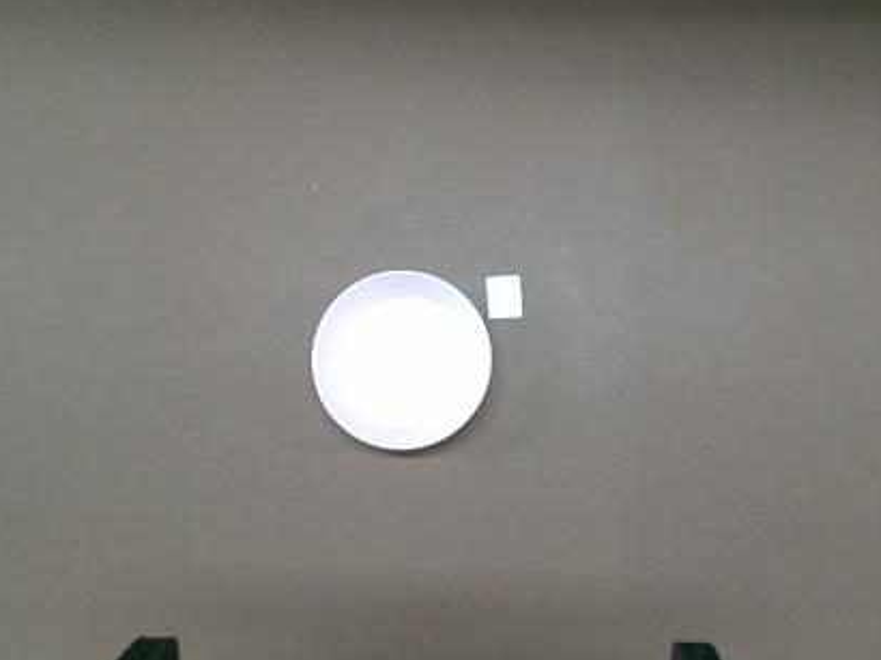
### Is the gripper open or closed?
The gripper is open.

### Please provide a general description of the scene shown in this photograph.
The photograph shows a plain, greyish-brown surface viewed from above. A round, shallow white dish rests near the centre, with a small, flat white piece beside its upper right edge. Two dark tips are partly visible along the bottom edge of the view.

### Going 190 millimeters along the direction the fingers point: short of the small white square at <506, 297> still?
yes

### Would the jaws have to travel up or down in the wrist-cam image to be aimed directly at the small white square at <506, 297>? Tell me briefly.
It has to go up to point at the small white square at <506, 297>.

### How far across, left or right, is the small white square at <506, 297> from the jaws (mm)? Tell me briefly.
27 millimeters right, roughly.

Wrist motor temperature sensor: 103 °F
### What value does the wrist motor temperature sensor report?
The wrist motor temperature sensor reports 103 °F.

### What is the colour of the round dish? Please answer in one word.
White

